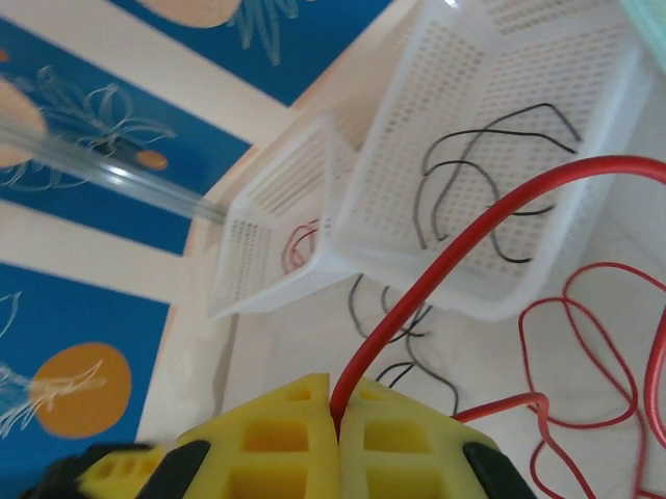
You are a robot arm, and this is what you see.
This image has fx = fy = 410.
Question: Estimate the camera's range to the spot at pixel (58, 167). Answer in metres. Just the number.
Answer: 0.800

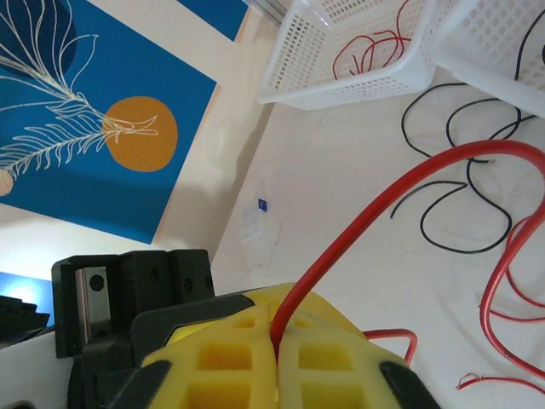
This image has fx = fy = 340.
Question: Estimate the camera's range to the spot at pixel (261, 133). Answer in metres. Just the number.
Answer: 0.862

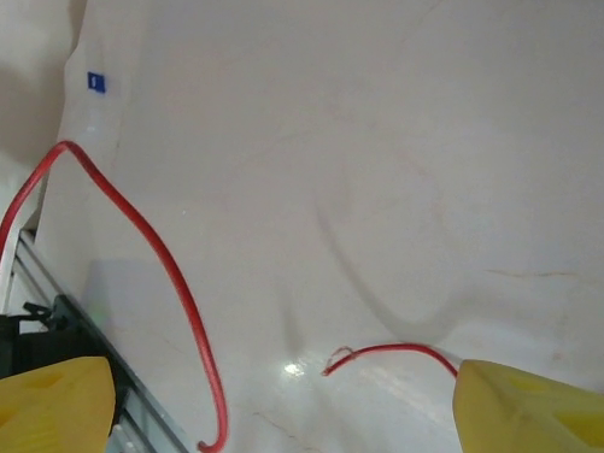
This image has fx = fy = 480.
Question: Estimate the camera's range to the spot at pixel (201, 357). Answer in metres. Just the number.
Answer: 0.373

